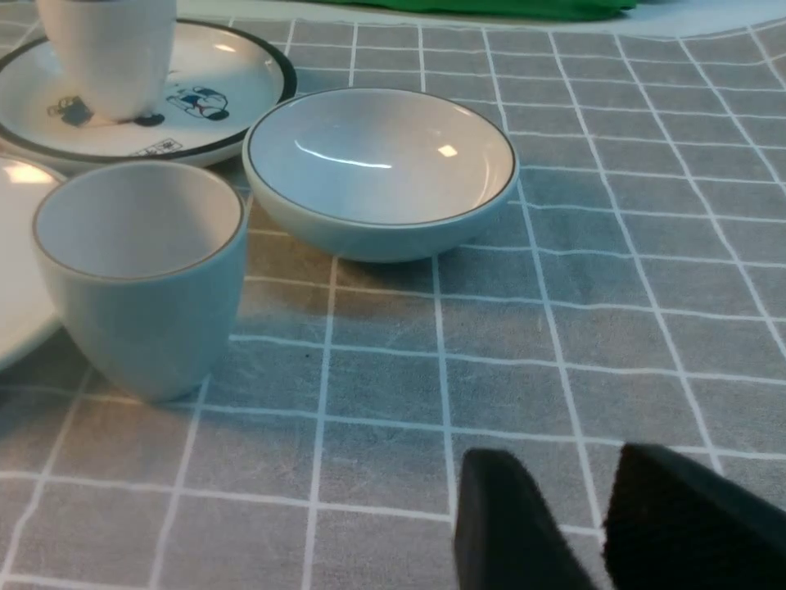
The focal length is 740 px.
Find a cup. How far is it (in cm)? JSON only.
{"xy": [142, 278], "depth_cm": 22.9}
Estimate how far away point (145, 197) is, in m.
0.279
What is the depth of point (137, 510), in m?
0.252
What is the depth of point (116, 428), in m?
0.276
